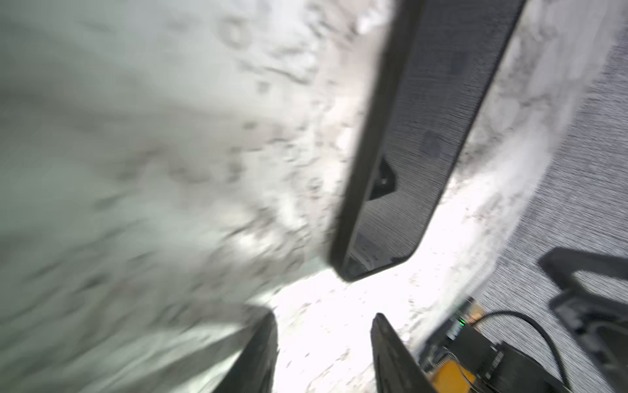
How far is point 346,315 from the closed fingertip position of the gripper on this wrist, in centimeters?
5.1

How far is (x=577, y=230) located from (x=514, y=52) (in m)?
0.588

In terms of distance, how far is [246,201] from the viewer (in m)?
0.068

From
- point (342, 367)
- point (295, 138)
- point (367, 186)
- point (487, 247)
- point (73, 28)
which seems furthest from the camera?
point (487, 247)

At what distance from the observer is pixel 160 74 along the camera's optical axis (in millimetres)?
45

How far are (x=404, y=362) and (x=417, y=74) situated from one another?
9.4 cm

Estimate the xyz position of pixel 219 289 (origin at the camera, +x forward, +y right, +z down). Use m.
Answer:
(0.073, -0.035, 0.028)

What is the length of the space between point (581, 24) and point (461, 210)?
212 mm

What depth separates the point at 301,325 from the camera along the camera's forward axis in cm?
11.2

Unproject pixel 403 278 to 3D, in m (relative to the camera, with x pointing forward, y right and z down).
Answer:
(0.178, 0.065, 0.058)

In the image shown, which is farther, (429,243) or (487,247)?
(487,247)

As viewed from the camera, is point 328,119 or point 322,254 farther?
point 322,254

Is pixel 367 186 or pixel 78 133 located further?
pixel 367 186

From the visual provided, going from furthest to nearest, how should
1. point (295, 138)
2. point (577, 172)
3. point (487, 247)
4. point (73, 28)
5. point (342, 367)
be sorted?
1. point (577, 172)
2. point (487, 247)
3. point (342, 367)
4. point (295, 138)
5. point (73, 28)

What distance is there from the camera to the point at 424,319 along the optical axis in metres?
0.281

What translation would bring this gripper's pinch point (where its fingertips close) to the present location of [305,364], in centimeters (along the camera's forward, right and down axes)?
(3.6, -1.0, 3.9)

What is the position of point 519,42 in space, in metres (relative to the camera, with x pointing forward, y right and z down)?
(0.143, 0.129, -0.098)

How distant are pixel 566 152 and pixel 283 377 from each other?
712mm

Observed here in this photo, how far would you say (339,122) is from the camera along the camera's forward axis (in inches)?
3.06

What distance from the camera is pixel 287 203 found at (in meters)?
0.077

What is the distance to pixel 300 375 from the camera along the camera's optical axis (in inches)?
5.17

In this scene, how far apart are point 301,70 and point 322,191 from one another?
39 millimetres

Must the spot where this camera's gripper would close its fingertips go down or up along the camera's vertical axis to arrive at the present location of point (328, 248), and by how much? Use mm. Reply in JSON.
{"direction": "up", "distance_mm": 31}

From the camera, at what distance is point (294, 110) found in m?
0.066

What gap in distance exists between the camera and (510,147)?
22.6 centimetres

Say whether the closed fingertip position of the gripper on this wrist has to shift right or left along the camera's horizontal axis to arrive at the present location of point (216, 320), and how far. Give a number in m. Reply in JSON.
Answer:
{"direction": "left", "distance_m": 0.037}

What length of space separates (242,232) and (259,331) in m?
0.036
